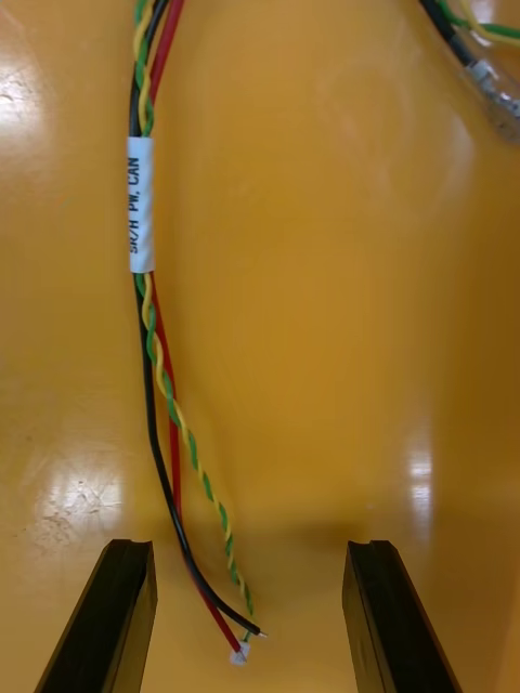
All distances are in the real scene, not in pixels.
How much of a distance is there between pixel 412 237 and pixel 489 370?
1.40 inches

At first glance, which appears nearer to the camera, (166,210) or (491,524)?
(166,210)

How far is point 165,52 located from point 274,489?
0.09 metres

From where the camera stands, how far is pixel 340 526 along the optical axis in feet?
0.36

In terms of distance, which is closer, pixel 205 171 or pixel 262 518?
pixel 205 171

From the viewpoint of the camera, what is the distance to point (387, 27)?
74 mm

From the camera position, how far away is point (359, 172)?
8.1 cm

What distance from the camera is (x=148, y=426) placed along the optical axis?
0.320ft

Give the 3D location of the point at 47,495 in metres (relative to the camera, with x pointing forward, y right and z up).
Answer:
(0.107, -0.051, -0.038)

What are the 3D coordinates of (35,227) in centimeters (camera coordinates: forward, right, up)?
(8.6, -4.4, 2.4)

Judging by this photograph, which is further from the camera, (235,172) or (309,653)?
(309,653)

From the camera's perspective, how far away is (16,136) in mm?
80

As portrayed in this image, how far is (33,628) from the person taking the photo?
0.403 feet

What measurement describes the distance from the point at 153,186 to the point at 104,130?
0.01 m

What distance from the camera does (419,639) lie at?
74 mm

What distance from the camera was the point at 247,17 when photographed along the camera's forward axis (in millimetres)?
73

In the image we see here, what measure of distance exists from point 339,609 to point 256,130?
12.3 cm

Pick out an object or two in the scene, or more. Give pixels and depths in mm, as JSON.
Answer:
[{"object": "white label", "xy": [140, 206], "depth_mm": 77}]
